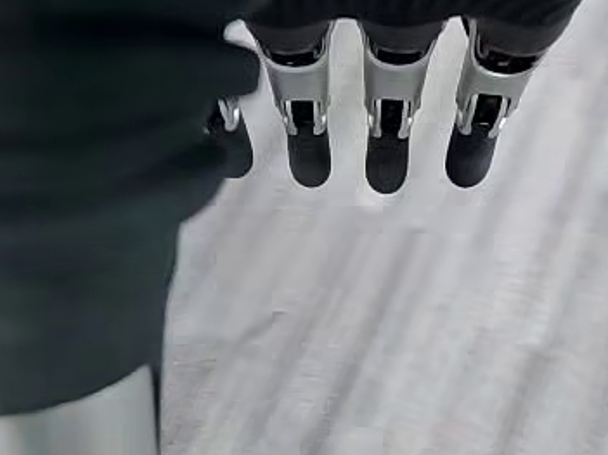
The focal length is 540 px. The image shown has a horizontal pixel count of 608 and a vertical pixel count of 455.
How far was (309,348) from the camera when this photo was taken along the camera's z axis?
597 millimetres

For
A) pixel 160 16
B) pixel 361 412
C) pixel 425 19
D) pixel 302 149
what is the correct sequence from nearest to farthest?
1. pixel 160 16
2. pixel 425 19
3. pixel 302 149
4. pixel 361 412

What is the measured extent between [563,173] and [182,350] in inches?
19.05

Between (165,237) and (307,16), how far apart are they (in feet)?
0.177

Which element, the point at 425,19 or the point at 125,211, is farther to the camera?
the point at 425,19

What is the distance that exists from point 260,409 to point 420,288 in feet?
0.726

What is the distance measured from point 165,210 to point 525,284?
589 mm

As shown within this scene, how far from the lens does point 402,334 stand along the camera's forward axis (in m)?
0.587

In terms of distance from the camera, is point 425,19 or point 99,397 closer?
point 99,397

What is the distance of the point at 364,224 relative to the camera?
2.102 ft

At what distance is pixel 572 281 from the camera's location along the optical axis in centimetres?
58.0

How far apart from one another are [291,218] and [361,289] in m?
0.121

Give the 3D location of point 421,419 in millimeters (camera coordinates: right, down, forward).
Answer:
(124, 204, 552)

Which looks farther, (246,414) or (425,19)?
(246,414)

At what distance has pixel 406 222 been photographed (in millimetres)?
634

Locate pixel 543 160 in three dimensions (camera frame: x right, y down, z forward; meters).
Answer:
(0.282, -0.080, 0.635)

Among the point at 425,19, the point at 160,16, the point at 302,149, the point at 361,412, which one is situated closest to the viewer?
the point at 160,16

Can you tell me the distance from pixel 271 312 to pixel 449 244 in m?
0.219

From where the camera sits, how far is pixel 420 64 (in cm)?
15.1

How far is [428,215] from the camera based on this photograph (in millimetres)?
632

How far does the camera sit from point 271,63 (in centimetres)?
14.2

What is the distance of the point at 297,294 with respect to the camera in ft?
2.041

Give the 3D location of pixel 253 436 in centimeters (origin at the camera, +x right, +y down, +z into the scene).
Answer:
(-5.5, 22.5, 57.2)
